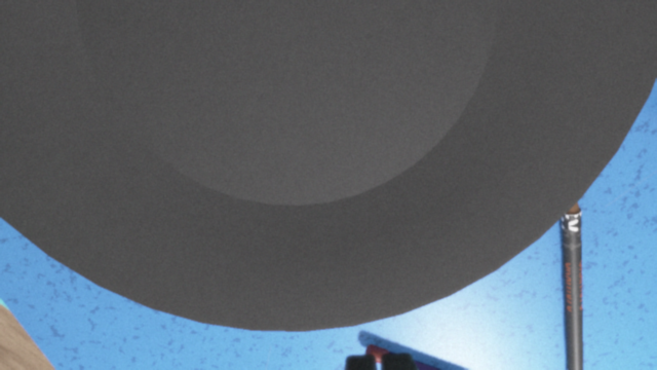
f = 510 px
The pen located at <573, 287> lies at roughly 24.6 cm from the camera.
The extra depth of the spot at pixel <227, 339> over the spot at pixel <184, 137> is 5.8 cm.
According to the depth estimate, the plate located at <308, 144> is 20.6 cm from the camera.
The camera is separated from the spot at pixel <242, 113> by 19.9 cm.
